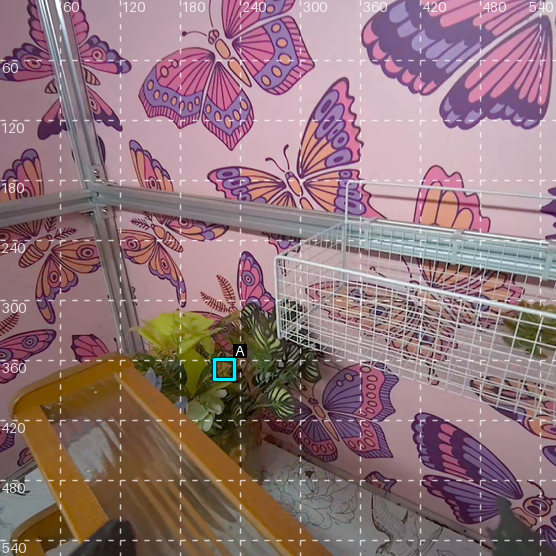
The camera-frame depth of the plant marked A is 51.4cm.
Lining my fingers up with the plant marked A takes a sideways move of 12.1cm to the left.
